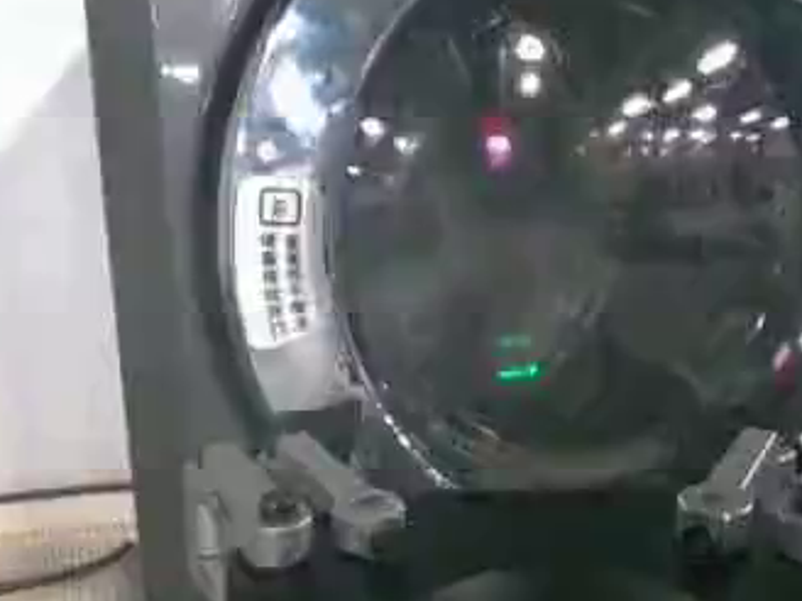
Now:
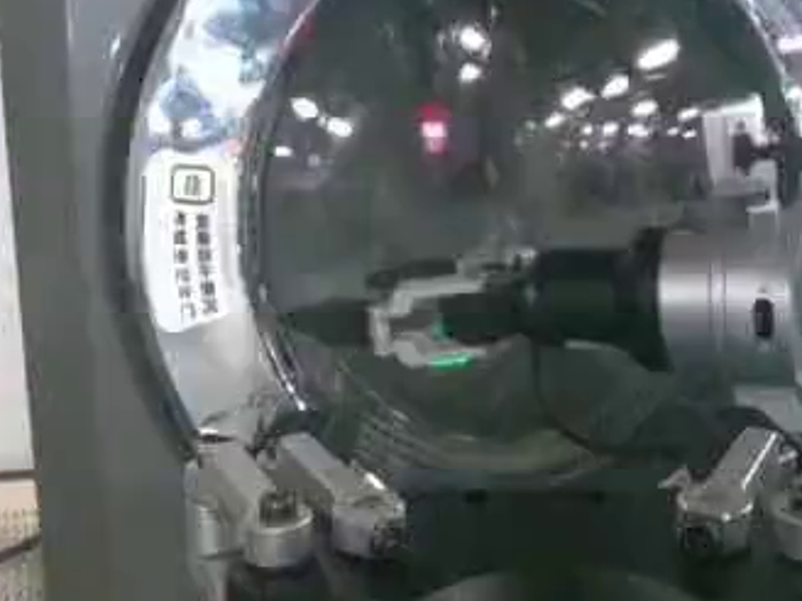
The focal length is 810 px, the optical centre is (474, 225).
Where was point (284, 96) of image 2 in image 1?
[361, 118]
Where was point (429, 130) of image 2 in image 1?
[493, 143]
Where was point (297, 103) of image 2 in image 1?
[367, 123]
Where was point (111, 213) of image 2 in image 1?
[201, 237]
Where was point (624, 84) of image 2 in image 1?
[685, 89]
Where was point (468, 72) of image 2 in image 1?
[529, 85]
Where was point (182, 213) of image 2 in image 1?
[271, 235]
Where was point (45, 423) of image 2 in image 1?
[144, 440]
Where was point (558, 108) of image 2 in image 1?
[619, 116]
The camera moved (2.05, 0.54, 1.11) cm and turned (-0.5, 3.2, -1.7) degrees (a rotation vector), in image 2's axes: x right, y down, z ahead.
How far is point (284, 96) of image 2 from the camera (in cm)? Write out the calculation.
Match in image 1: (361, 118)
Lens distortion: small
Without the rotation = (361, 118) rotated by (0.5, -3.2, 1.7) degrees = (318, 106)
Parallax in x = 318 - 284 = 34 px
Pixels from centre = 318 - 474 = -156 px
Depth = (focal length * move right - pixels from centre * move ahead) / parallax = (810 * 2.05 - (-156) * 1.11) / 34 = (1660.5 - (-173.16)) / 34 = 1833.66 / 34 = 53.9 cm
